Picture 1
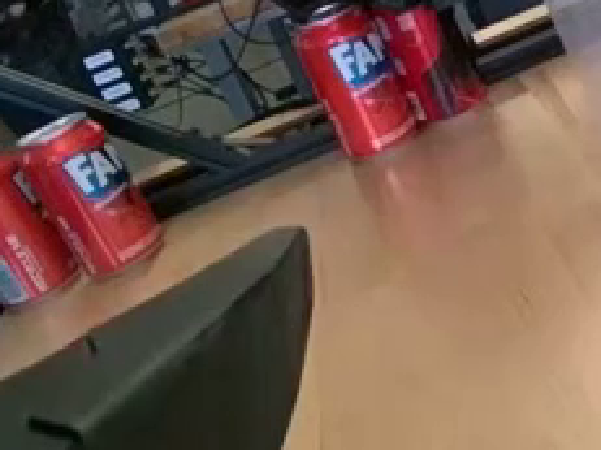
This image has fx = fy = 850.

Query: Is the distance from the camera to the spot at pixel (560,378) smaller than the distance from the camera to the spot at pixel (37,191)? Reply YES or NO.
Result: YES
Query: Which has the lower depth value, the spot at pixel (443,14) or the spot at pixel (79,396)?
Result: the spot at pixel (79,396)
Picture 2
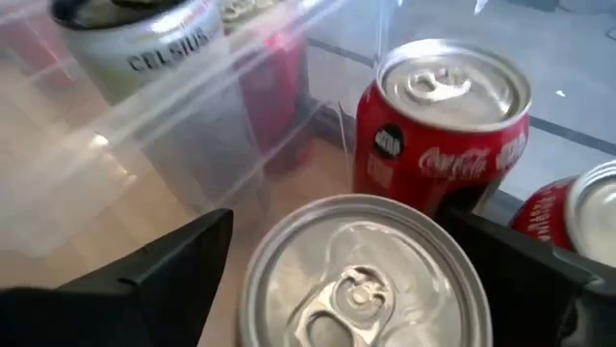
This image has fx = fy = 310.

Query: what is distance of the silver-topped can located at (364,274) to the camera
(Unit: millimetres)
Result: approx. 75 mm
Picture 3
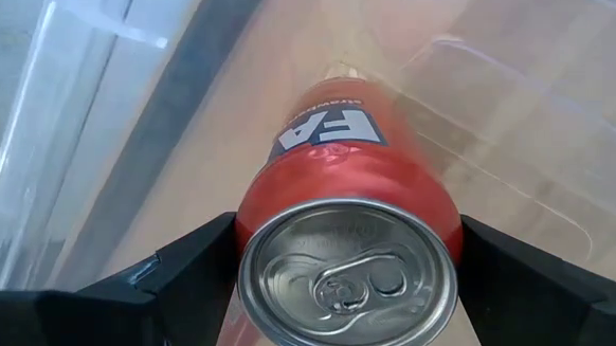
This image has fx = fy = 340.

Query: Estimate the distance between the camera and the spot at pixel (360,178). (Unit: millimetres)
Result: approx. 81 mm
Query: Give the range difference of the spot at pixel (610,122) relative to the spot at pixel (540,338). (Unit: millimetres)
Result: approx. 113 mm
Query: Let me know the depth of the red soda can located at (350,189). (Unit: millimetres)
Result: approx. 79 mm
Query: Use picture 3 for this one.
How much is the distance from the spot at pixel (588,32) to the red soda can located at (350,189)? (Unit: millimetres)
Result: approx. 179 mm
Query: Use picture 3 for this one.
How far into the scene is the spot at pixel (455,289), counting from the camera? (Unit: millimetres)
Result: approx. 84 mm
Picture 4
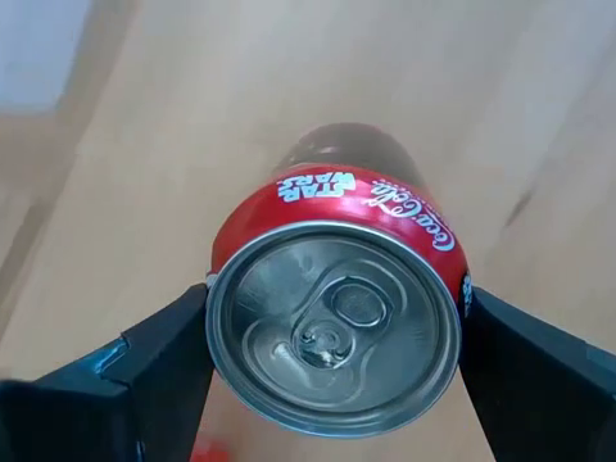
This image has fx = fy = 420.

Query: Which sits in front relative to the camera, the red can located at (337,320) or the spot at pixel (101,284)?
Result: the red can located at (337,320)
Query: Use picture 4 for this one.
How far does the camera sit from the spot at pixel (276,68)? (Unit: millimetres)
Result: approx. 222 mm
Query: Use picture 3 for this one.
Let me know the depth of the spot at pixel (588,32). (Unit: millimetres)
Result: approx. 175 mm
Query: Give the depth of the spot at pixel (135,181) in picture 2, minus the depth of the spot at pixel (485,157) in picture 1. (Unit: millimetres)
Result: -304 mm
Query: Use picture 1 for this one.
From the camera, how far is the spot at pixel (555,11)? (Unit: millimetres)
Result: approx. 469 mm
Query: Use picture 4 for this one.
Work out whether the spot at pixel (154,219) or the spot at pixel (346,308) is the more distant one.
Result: the spot at pixel (154,219)
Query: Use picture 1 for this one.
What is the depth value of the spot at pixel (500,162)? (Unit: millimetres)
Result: approx. 558 mm
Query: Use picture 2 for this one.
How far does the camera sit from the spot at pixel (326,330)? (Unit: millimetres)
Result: approx. 70 mm
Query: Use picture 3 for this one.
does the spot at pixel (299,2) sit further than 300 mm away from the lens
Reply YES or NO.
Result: NO
